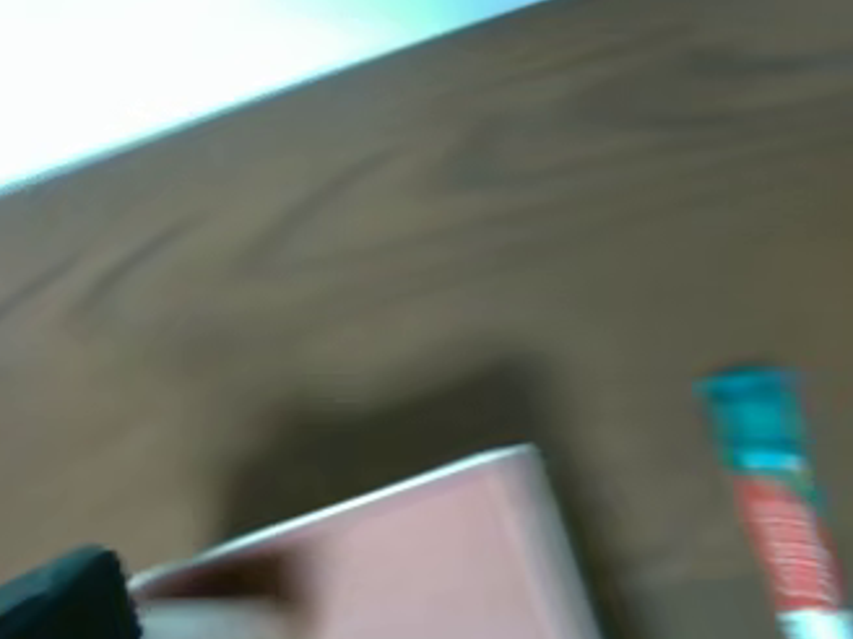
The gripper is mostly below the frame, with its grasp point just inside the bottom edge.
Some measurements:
how much distance between gripper fingers and the toothpaste tube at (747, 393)
A. 2.7 inches
B. 8.4 inches
C. 14.6 inches
D. 4.8 inches
C
